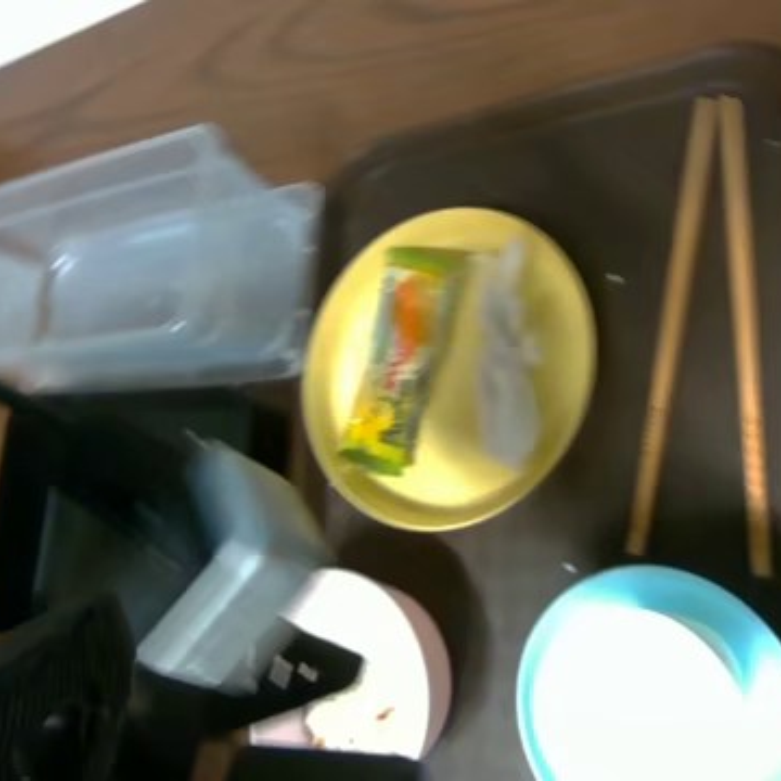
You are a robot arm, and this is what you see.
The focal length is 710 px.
Determine the left-right offset of the white tissue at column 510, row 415 from the fingertips. Answer: Right by 26 mm.
my fingertips and the round pale-yellow plate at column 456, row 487, less than 700 mm apart? Answer: Yes.
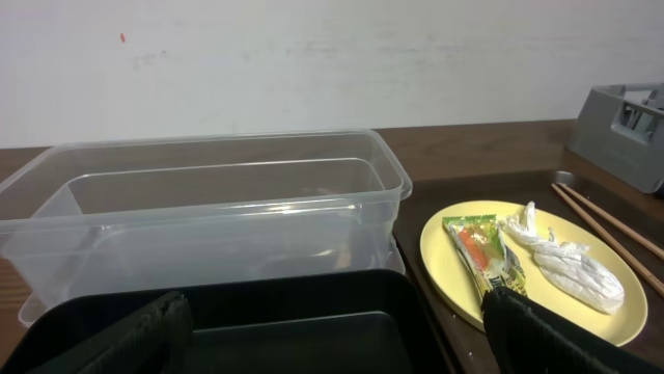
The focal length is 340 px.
Determine the left-right offset of the white tissue from the fingertips. Answer: Right by 210 mm.
my fingertips and the round pale-yellow plate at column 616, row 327, less than 140 mm apart? Answer: No.
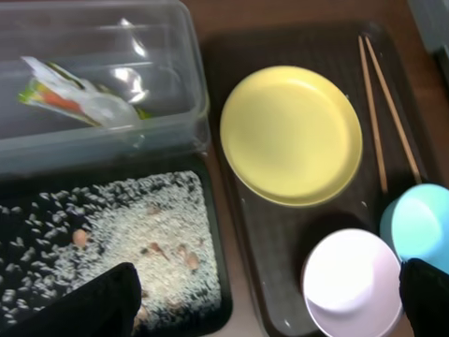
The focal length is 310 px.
Determine the left-right offset of the round pale-yellow plate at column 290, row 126 from the fingertips. Answer: Right by 31 mm.
